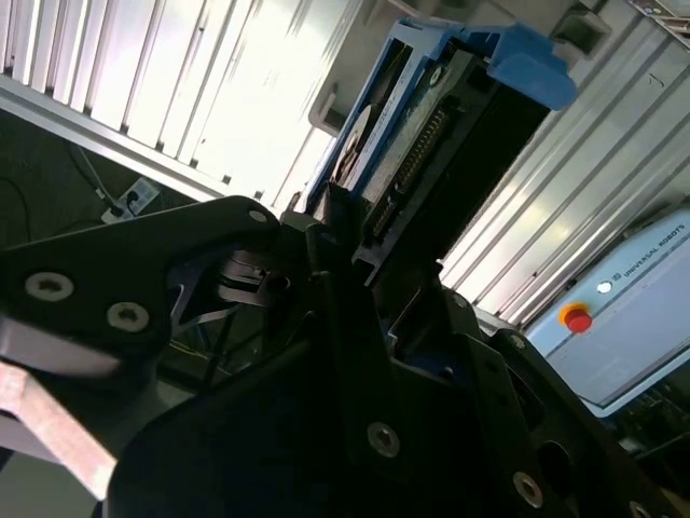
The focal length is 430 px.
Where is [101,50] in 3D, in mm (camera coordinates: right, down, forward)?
(-242, -207, 424)

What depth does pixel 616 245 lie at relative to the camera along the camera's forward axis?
50.7 cm

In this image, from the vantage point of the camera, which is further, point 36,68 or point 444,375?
point 36,68

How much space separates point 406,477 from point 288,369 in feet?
0.089

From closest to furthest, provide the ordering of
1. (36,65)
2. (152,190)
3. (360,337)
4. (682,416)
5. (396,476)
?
(396,476)
(360,337)
(36,65)
(152,190)
(682,416)

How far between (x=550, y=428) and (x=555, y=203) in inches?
18.38

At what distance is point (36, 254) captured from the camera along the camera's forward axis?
0.235 feet

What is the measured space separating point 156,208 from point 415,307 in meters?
1.466

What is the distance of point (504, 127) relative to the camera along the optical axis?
0.344ft

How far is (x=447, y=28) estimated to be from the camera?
0.430ft

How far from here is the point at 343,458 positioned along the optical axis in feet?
0.204

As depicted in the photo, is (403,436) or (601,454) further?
(601,454)

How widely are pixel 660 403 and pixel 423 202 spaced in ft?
7.253

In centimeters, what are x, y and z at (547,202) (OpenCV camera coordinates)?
(24.1, -6.5, 50.2)

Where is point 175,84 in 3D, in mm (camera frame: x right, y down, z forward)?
(-174, -179, 441)

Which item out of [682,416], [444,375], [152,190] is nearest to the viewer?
[444,375]

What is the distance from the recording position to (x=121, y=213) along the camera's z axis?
4.724 ft

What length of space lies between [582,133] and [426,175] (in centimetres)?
43.2

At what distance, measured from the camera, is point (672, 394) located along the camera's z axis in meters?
1.792

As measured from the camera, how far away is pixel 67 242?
77 mm

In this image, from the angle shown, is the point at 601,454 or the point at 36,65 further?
the point at 36,65

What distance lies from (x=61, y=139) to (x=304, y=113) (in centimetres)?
124.0

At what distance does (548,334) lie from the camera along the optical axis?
0.554 metres
